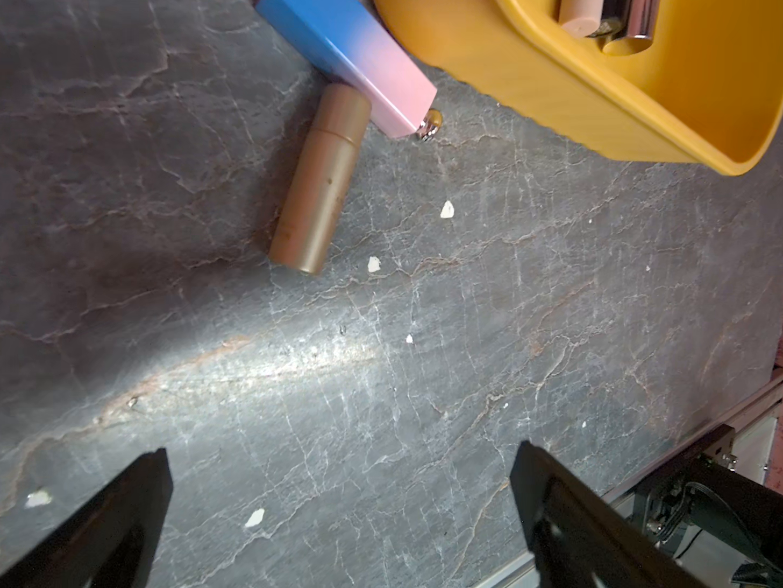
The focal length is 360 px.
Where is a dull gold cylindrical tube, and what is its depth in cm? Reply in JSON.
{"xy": [311, 209], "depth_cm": 13.0}
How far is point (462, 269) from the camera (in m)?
0.194
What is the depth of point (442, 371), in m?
0.199
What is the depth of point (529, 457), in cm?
8.9
